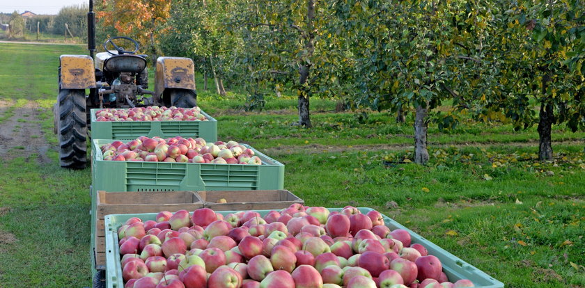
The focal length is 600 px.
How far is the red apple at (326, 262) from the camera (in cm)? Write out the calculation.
Endpoints: (314, 266), (338, 258)
Real size ≈ 10.7 cm
Size in pixels = √((338 - 314)² + (266 - 258)²) = 25 px
Distance = focal length × real size / size in pixels = 600 × 10.7 / 25 = 256.8 cm
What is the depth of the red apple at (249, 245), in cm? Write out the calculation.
Endpoints: (238, 246), (263, 246)
Real size ≈ 11.6 cm
Size in pixels = 263 - 238 = 25 px
Distance = focal length × real size / size in pixels = 600 × 11.6 / 25 = 278.4 cm
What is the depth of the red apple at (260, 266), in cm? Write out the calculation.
Endpoints: (249, 275), (269, 259)
Real size ≈ 10.8 cm
Size in pixels = √((269 - 249)² + (275 - 259)²) = 26 px
Distance = focal length × real size / size in pixels = 600 × 10.8 / 26 = 249.2 cm
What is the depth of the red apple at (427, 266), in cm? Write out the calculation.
Endpoints: (417, 267), (442, 267)
Real size ≈ 10.8 cm
Size in pixels = 442 - 417 = 25 px
Distance = focal length × real size / size in pixels = 600 × 10.8 / 25 = 259.2 cm
